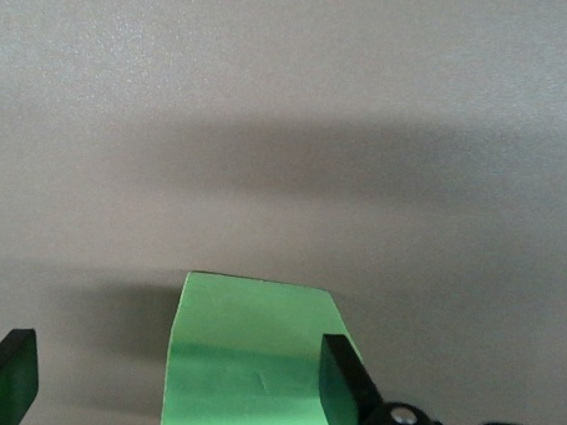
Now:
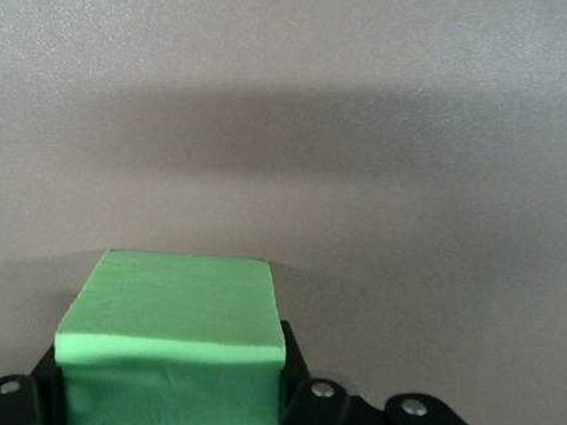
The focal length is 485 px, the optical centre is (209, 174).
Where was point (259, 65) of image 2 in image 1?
[361, 125]
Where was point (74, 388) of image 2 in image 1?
moved
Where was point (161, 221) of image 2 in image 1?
[268, 254]
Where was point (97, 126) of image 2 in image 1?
[219, 171]
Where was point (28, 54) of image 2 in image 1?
[165, 109]
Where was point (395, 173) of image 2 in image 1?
[478, 223]
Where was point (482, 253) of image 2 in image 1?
[557, 298]
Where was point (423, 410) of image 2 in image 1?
on the gripper
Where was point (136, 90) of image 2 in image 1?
[254, 142]
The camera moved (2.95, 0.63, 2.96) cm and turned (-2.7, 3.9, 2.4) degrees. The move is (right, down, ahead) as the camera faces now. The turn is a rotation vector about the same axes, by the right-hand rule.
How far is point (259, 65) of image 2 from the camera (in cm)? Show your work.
Match in image 1: (361, 125)
Lens distortion: small
With the camera's turn undone = (361, 125) rotated by (2.7, -3.9, -2.4) degrees = (324, 97)
Shift in x = 324 - 259 = 65 px
Pixels from centre = 324 - 209 = 115 px
Depth = (focal length · move right - pixels from centre · move ahead) / shift = (485 · 2.95 - 115 · 2.96) / 65 = (1430.75 - 340.4) / 65 = 1090.35 / 65 = 16.8 cm
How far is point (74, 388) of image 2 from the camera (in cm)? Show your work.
Match in image 1: it moved, so can't triangulate
Estimated depth ≈ 12.0 cm
